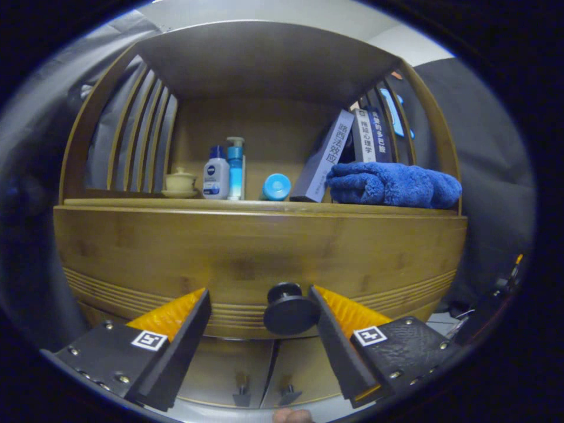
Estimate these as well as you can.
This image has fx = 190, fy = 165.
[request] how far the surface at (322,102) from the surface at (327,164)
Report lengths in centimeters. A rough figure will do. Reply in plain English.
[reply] They're about 33 cm apart.
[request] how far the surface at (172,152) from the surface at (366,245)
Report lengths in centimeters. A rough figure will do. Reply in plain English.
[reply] They're about 54 cm apart.
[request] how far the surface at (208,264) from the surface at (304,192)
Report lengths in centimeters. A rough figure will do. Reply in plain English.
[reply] They're about 28 cm apart.
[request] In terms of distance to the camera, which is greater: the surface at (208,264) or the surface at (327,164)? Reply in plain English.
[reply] My answer is the surface at (327,164).
